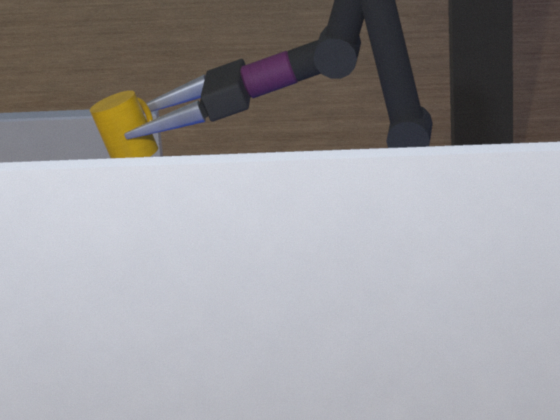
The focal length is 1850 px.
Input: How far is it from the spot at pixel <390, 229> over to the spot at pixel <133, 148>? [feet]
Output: 3.3
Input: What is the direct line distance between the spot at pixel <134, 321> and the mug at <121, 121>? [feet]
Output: 3.0
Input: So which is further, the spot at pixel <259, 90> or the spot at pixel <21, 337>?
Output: spot at pixel <259, 90>
